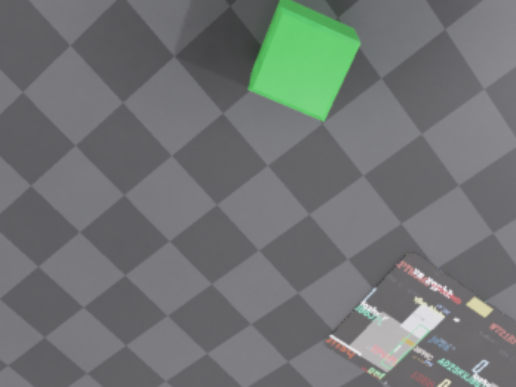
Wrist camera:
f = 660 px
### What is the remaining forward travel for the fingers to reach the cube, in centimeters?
about 10.5 cm

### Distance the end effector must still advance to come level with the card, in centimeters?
about 12.6 cm

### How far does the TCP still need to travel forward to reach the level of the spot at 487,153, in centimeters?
about 12.7 cm

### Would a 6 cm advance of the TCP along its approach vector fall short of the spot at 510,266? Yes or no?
yes

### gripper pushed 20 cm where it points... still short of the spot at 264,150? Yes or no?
no

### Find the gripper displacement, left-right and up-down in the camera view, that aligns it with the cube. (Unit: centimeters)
right by 2.1 cm; up by 2.6 cm

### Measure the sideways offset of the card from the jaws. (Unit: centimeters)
right by 8.1 cm

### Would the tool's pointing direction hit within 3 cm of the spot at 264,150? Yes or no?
yes

